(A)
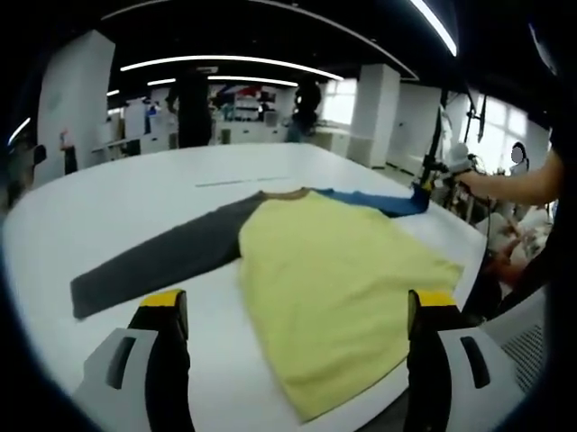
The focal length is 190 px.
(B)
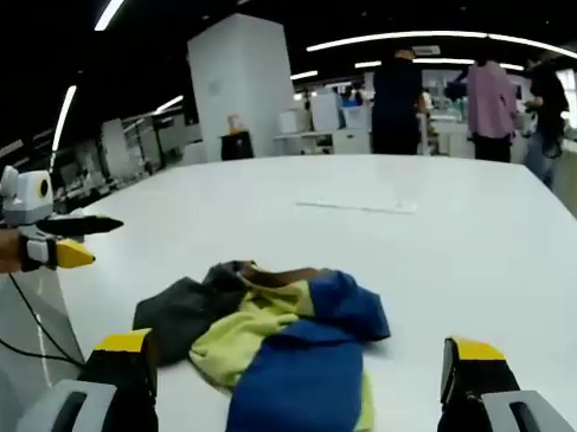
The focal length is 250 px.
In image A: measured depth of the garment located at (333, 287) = 24 cm.
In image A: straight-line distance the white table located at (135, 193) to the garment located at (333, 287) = 56 cm.
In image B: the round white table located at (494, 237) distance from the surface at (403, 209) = 21 cm.
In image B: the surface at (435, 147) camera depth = 199 cm.
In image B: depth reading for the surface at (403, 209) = 50 cm.
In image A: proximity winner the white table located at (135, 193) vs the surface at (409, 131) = The white table located at (135, 193).
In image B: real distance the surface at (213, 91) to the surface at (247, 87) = 54 cm.
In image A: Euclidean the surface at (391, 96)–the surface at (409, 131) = 106 cm.
